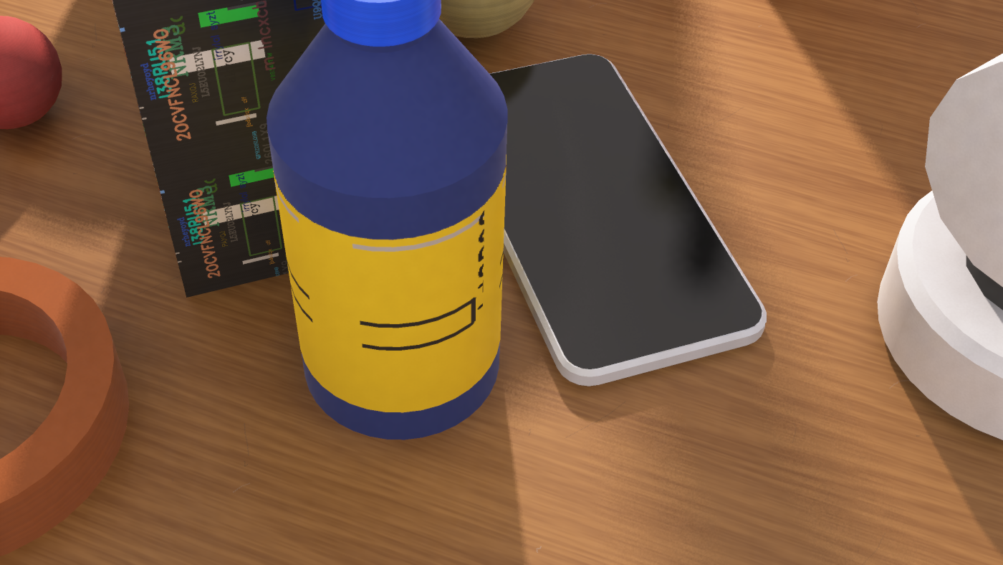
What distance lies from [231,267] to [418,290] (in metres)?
0.111

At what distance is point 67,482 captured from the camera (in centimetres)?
37.9

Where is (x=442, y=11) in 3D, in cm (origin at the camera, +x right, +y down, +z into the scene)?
(-2.4, -10.9, 51.5)

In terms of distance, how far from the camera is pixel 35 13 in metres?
0.549

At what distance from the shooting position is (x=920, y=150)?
50.4 centimetres

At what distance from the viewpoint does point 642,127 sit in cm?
49.7

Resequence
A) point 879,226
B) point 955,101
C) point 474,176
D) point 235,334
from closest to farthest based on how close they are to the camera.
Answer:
point 474,176
point 955,101
point 235,334
point 879,226

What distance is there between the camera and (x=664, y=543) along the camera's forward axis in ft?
1.266

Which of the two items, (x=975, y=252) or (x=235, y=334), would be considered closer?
(x=975, y=252)

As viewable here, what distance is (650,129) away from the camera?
1.630 feet

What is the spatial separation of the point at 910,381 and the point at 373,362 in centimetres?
17.9

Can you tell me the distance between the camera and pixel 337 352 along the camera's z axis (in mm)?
382

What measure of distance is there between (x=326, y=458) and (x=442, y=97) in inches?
5.30

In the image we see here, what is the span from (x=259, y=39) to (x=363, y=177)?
77 millimetres

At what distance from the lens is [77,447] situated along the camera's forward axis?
0.376 metres

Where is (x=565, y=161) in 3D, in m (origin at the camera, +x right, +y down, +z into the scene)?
(0.024, -0.046, 0.484)

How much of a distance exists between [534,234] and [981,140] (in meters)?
0.158

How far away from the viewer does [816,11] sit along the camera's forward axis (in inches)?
22.17

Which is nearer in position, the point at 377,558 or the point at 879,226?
the point at 377,558

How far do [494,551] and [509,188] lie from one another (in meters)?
0.146

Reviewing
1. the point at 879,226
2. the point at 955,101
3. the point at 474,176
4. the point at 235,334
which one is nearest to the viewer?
the point at 474,176

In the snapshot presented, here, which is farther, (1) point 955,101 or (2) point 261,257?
(2) point 261,257

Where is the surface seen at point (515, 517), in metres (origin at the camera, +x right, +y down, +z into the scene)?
(0.004, 0.072, 0.391)
